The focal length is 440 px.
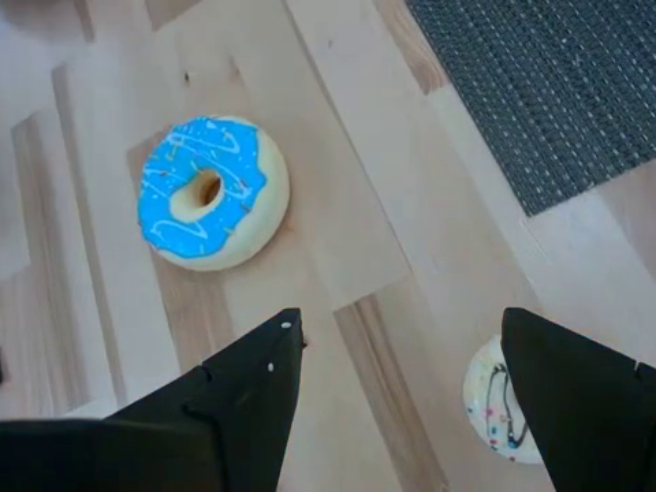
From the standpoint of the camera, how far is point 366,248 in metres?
0.22

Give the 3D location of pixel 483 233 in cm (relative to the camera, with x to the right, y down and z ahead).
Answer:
(7.0, -0.6, 19.8)

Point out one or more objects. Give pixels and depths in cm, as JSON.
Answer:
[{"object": "small cream donut", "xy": [494, 405], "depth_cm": 17.2}]

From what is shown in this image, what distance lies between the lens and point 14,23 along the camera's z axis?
14.35 inches

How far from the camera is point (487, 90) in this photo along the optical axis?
21.1 centimetres

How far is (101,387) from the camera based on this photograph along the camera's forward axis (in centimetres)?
25.4

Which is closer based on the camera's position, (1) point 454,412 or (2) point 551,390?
(2) point 551,390

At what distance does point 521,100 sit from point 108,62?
10.69 inches

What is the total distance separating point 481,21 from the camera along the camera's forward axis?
8.67 inches

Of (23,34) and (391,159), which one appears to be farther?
(23,34)

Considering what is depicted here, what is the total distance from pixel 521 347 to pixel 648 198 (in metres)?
0.13

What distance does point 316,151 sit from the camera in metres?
0.24

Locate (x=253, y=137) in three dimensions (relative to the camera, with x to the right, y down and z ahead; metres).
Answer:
(-0.036, -0.053, 0.222)

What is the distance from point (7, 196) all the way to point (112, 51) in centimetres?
12.3

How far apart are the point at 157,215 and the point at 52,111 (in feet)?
0.53

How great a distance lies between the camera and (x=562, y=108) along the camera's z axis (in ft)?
0.64

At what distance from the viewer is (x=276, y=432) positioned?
3.36 inches

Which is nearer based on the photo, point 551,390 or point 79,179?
point 551,390
